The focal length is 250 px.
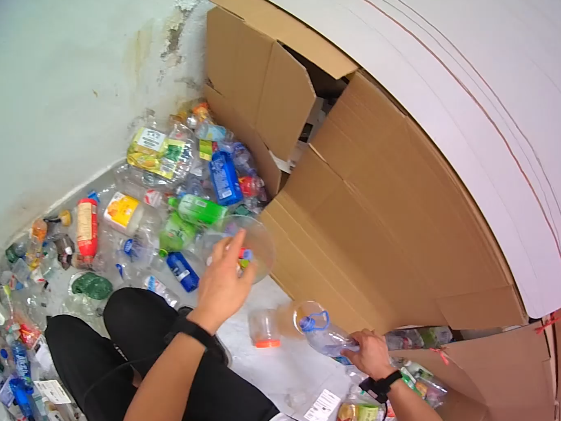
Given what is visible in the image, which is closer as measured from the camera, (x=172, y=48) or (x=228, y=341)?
(x=172, y=48)

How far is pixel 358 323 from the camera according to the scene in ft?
2.962

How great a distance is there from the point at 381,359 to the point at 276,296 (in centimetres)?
52.7

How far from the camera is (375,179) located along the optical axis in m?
0.549

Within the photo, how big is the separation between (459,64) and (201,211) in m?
0.778

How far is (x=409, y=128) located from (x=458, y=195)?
161 mm

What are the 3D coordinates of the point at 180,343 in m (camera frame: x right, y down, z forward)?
(-0.138, 0.177, 0.284)

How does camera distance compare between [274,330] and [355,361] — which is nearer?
[355,361]

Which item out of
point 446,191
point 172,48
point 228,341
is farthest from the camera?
point 228,341

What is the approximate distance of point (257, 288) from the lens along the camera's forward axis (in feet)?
2.963

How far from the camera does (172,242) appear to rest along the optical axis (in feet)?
2.582

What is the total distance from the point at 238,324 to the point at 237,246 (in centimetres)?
53.2

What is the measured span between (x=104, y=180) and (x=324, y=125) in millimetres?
833

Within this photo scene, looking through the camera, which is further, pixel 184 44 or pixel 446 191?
pixel 184 44

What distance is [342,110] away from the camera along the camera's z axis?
1.642 ft

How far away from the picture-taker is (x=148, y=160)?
740 mm

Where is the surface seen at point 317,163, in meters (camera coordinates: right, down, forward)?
(0.096, -0.125, 0.648)

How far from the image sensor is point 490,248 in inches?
14.52

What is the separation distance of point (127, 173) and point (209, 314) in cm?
72.4

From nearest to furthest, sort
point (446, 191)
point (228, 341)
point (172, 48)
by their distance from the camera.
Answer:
1. point (446, 191)
2. point (172, 48)
3. point (228, 341)

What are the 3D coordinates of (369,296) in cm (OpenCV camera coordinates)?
(30.4, 29.2, 78.1)

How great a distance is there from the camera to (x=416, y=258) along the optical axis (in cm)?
55.8

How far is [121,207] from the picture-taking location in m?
0.741
